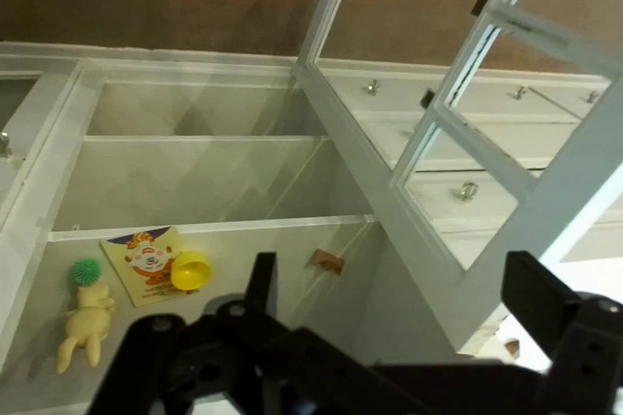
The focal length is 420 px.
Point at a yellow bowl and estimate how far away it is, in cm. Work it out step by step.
Location: (190, 271)
Edge pixels: (171, 269), (211, 274)
Span in pixels = sqrt((211 - 171)^2 + (274 - 269)^2) = 40 px
Real span: about 5.8 cm
Distance = focal length * real span / span in pixels = 420 * 5.8 / 40 = 60.9 cm
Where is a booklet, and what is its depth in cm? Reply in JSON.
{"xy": [145, 266], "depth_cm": 63.4}
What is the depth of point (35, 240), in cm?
53.4
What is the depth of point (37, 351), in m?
0.681
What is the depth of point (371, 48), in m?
1.224
